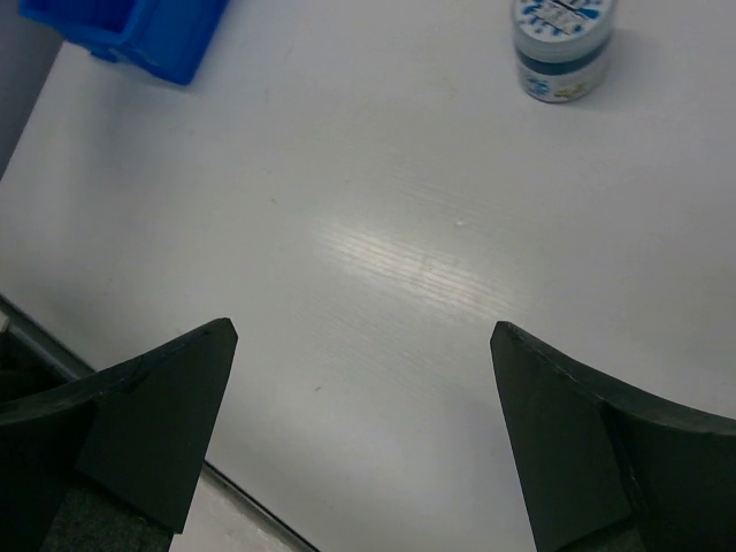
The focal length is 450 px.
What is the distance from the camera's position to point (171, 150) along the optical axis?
0.486 m

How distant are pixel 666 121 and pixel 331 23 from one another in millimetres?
307

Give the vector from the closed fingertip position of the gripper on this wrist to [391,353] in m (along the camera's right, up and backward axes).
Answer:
(0.016, -0.044, -0.205)

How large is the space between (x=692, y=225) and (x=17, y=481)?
1.150ft

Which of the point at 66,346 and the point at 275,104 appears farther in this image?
the point at 66,346

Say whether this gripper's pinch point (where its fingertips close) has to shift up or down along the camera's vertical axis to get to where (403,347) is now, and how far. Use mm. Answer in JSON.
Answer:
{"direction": "down", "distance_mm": 39}

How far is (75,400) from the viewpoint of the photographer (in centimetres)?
8.1

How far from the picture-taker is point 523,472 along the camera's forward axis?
0.116 m

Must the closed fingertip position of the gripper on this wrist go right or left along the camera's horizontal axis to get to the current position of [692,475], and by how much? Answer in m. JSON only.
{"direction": "right", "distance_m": 0.044}

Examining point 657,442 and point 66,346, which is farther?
point 66,346

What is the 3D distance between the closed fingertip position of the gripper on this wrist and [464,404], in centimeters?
20.6

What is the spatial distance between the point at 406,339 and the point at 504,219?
0.389 feet

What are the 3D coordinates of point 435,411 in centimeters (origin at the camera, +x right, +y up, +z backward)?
(4.2, -10.3, -33.4)

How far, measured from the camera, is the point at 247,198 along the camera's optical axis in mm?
435

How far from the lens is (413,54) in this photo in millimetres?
395

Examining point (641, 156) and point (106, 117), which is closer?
point (641, 156)

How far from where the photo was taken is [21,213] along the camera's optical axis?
568 millimetres

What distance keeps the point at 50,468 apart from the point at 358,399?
0.987ft

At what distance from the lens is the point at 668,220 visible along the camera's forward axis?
11.78 inches

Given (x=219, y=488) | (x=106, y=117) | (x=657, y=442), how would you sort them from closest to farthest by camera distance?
1. (x=657, y=442)
2. (x=219, y=488)
3. (x=106, y=117)

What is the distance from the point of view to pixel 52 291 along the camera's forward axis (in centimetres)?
52.0

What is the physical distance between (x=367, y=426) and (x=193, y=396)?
0.251 meters

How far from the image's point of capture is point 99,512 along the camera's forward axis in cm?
8.0

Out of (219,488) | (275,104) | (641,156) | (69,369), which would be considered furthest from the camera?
(69,369)

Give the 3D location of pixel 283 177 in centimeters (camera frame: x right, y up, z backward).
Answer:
(-8.9, 8.9, -42.4)

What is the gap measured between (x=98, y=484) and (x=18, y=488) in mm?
19

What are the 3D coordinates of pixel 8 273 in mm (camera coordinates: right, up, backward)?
(-462, 0, -557)
